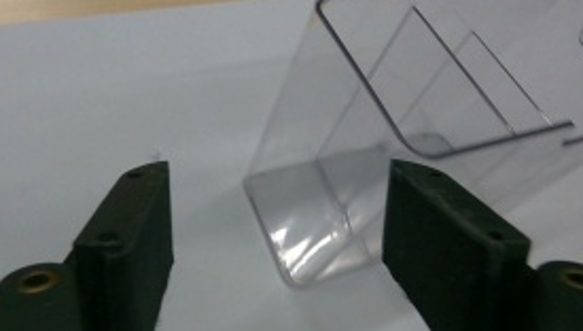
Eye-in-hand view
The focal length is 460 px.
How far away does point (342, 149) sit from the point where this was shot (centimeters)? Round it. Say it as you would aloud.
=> Fourteen centimetres.
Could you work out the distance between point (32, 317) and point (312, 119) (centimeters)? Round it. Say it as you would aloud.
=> Eleven centimetres.
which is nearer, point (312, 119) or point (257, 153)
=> Point (312, 119).
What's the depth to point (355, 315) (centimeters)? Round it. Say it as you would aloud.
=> Twenty centimetres.
